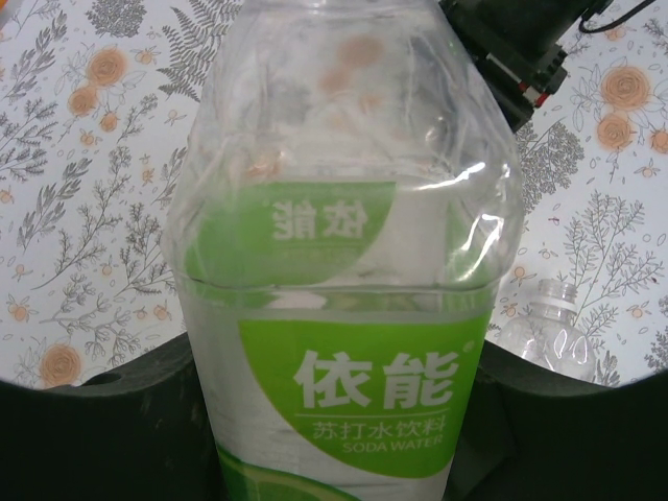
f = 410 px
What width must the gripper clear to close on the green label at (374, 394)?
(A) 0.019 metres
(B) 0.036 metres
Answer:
B
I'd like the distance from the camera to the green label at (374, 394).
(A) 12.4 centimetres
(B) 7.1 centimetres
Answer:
B
